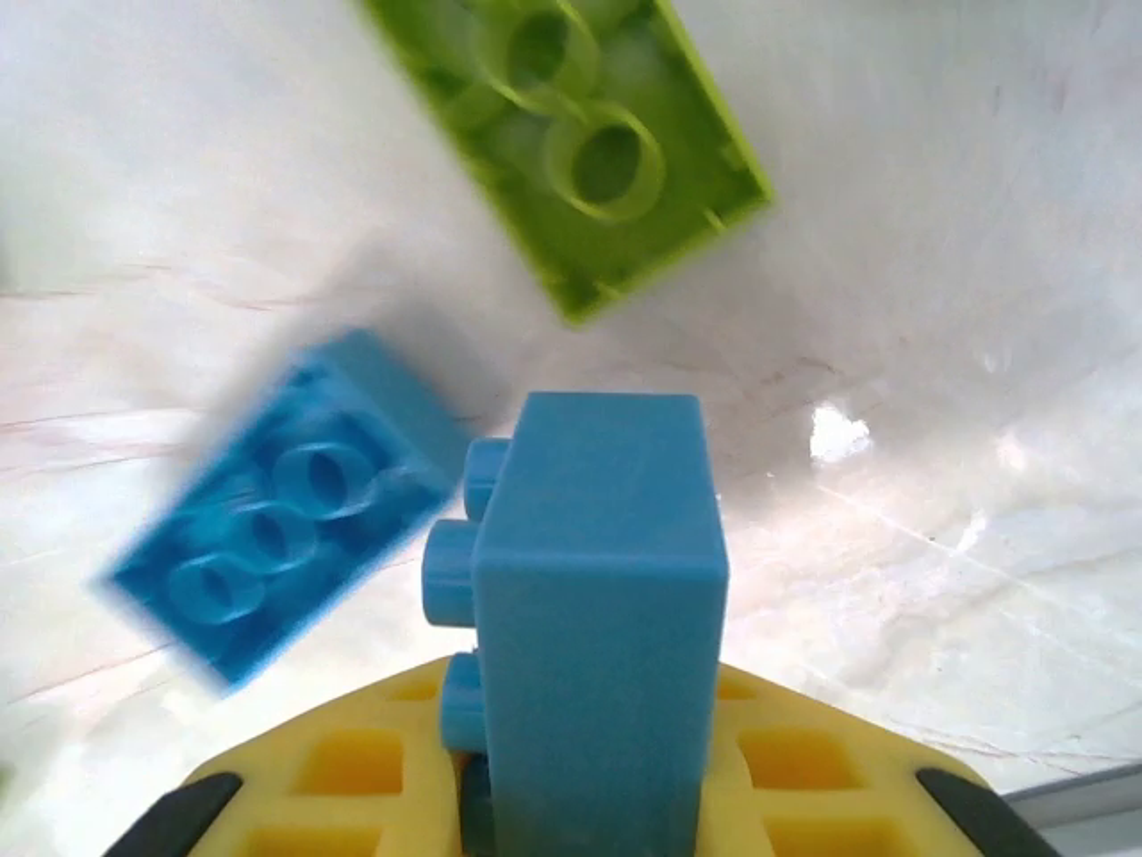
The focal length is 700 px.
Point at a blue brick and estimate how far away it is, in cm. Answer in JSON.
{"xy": [343, 463], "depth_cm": 10.9}
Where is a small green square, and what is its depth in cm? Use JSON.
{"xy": [580, 108], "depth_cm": 8.6}
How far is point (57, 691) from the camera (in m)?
0.166
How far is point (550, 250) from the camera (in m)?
0.093
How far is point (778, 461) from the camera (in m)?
0.121
